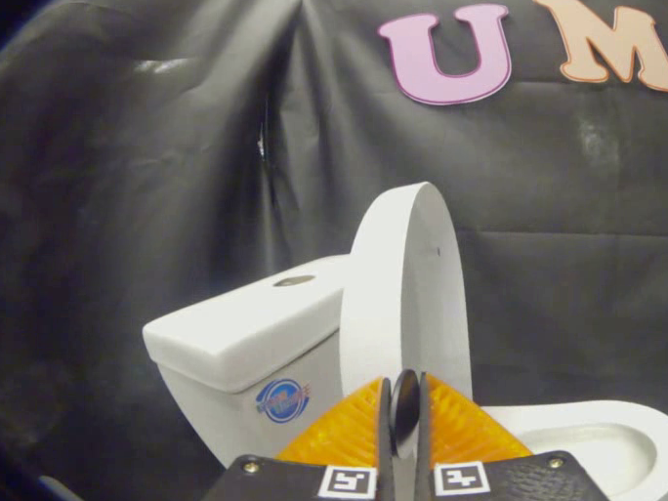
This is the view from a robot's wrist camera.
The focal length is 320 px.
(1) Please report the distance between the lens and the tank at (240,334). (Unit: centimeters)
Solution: Depth: 19.3 centimetres.
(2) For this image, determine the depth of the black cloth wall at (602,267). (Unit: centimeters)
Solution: 52.4 centimetres or so.
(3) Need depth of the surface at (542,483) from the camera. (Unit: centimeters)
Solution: It's roughly 4.5 centimetres from the lens.
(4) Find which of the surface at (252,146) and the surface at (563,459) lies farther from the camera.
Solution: The surface at (252,146) lies farther out.
